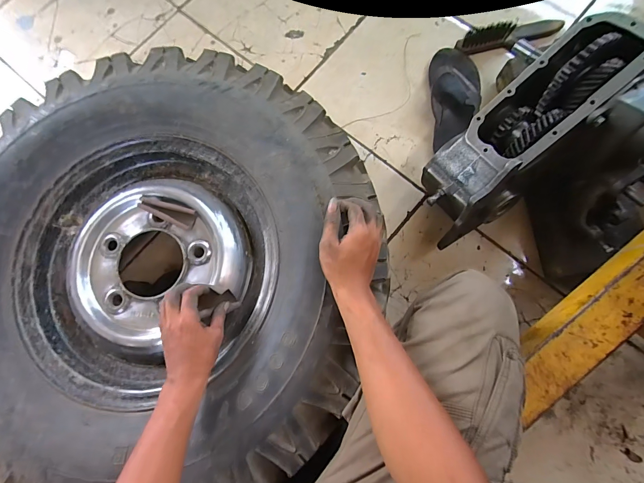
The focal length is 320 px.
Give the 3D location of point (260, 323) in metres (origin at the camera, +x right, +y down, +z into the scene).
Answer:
(-0.095, 0.127, 0.498)

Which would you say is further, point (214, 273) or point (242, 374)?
point (214, 273)

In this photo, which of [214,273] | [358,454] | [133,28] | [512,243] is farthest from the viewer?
[133,28]

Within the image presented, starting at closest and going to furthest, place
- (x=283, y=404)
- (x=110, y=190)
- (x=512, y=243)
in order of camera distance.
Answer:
(x=283, y=404) < (x=110, y=190) < (x=512, y=243)

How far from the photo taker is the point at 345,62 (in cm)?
75.4

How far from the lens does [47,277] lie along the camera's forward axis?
0.562 m

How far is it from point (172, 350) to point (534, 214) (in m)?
0.687

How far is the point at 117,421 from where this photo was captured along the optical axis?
1.527 ft

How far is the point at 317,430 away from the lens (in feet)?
1.485

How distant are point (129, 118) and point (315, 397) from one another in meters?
0.542

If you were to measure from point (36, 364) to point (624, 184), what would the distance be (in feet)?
3.141

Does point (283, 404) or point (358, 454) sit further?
point (283, 404)

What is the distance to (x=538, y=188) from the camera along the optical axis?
0.628 meters

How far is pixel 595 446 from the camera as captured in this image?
1.882 feet

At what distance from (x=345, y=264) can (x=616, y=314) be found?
1.350 feet

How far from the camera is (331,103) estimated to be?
74.2 centimetres

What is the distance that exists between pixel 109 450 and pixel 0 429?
0.158 meters

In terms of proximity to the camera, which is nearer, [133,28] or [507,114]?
[507,114]

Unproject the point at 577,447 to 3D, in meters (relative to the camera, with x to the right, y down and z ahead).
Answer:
(0.454, 0.367, 0.576)

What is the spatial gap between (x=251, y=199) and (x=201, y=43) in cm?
49.9

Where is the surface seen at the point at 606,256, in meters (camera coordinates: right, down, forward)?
(0.487, 0.025, 0.553)

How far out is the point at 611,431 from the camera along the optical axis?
0.575m

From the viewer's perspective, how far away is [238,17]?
786mm
